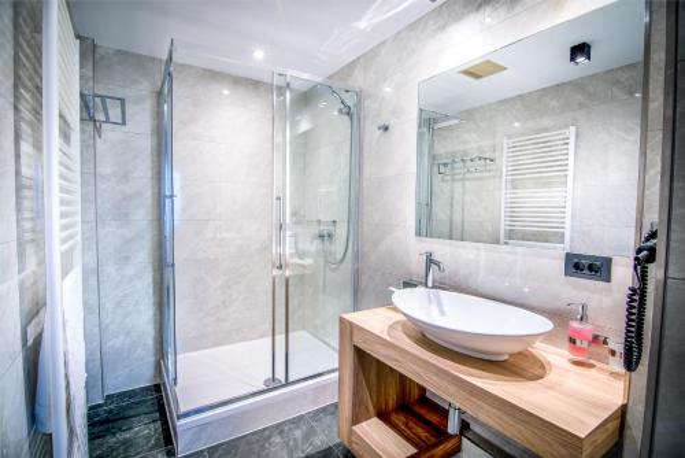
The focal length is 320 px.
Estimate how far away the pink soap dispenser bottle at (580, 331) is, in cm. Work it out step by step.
Edge pixels: (580, 302), (580, 360)
Real size: about 19.8 cm
Size in pixels = 360 - 302 = 58 px
Depth = focal length * real size / size in pixels = 320 * 19.8 / 58 = 109.2 cm
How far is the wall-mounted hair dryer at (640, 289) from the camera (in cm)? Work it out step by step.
Edge pixels: (649, 228), (628, 372)
Real size: about 33.7 cm
Size in pixels = sqrt((649 - 628)^2 + (372 - 228)^2) = 146 px
Depth = focal length * real size / size in pixels = 320 * 33.7 / 146 = 73.9 cm
